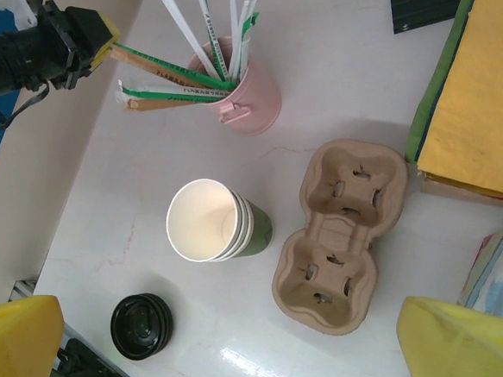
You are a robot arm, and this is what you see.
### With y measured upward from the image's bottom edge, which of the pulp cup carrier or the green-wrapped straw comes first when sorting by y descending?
the green-wrapped straw

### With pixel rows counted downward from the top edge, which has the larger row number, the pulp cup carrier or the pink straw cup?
the pulp cup carrier

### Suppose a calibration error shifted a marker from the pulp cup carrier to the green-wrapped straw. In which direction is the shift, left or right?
left

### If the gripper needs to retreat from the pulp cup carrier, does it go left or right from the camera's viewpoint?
left

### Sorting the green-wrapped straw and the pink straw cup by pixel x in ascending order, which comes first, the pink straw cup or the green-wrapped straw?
the green-wrapped straw

